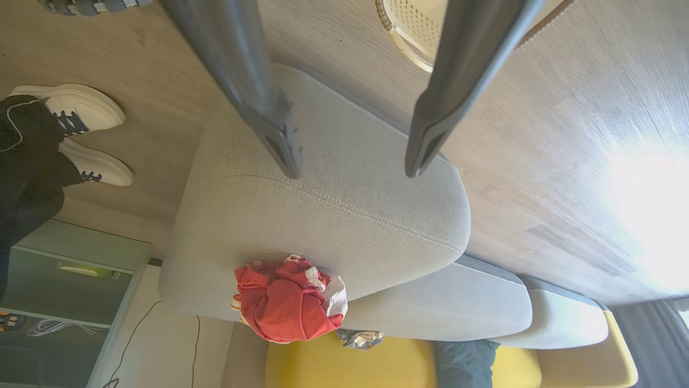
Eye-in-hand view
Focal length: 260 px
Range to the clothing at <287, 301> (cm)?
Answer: 45.7 cm
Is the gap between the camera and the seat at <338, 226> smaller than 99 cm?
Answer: yes
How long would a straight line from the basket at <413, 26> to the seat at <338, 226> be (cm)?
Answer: 34.5 cm
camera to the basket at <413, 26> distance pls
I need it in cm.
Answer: 41.6 cm
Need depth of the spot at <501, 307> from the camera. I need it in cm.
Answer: 121.2 cm
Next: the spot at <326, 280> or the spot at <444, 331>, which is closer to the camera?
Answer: the spot at <326, 280>
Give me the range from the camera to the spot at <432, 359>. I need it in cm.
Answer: 146.6 cm
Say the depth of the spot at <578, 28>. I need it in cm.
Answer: 48.0 cm
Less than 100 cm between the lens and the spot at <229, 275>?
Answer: yes
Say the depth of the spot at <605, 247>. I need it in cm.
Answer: 126.4 cm
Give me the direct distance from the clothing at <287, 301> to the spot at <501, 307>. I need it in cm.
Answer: 116.3 cm
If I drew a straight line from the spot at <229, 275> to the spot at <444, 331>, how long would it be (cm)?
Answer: 104.1 cm
